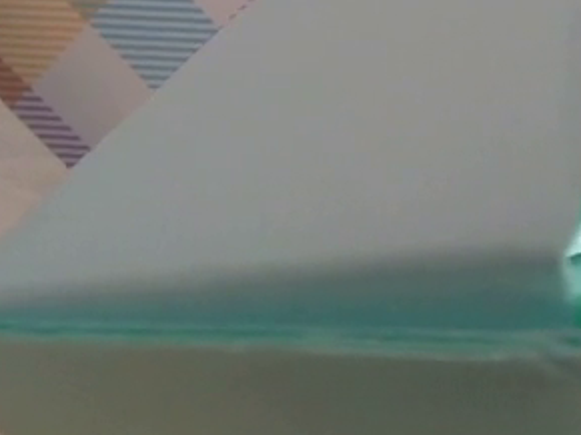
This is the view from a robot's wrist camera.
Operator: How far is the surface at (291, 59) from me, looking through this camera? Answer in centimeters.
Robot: 6.5
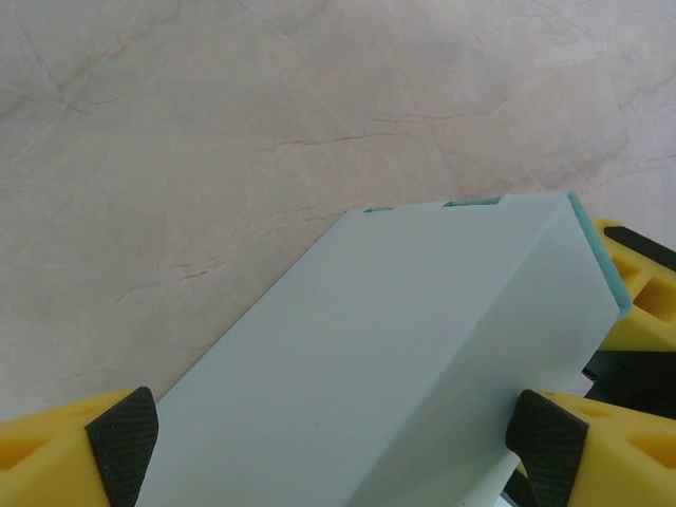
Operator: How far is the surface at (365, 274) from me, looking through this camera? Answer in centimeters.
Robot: 12.8
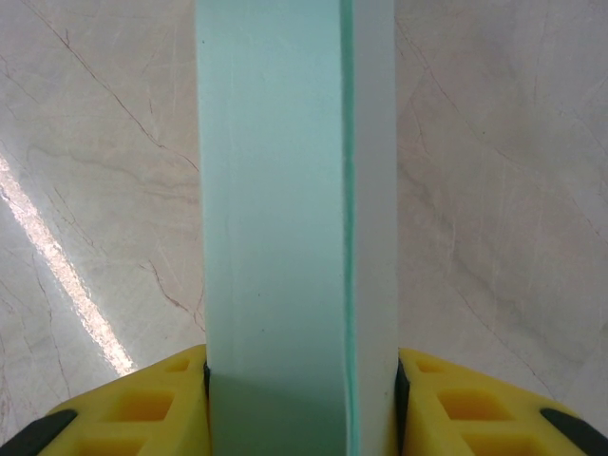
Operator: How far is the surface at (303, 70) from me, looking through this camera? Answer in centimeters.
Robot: 7.2
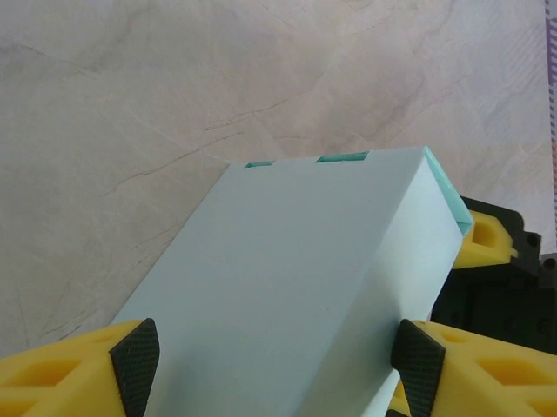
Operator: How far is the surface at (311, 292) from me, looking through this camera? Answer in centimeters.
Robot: 8.9
